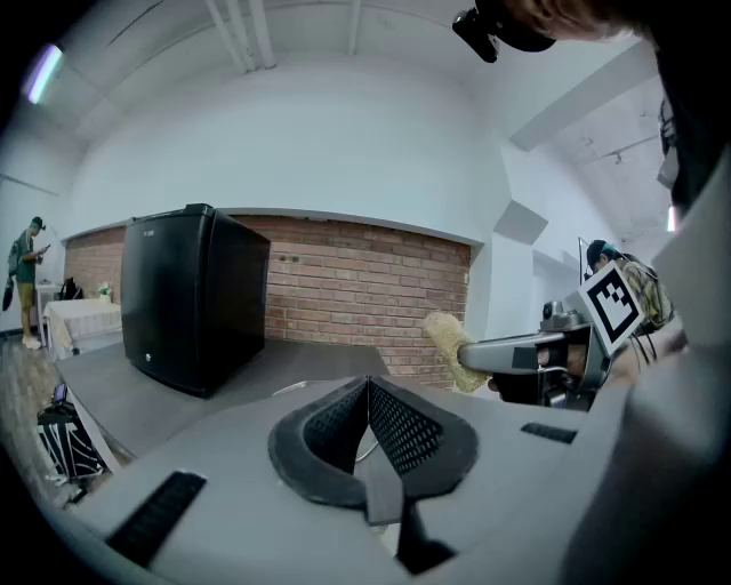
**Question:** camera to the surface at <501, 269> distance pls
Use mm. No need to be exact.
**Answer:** It's roughly 859 millimeters from the lens.

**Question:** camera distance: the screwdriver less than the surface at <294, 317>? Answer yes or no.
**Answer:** I can't spot any screwdriver.

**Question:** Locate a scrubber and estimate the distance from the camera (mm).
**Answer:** <451, 344>, 175 millimeters

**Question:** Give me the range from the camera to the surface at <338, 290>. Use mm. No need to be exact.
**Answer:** Around 916 millimeters.

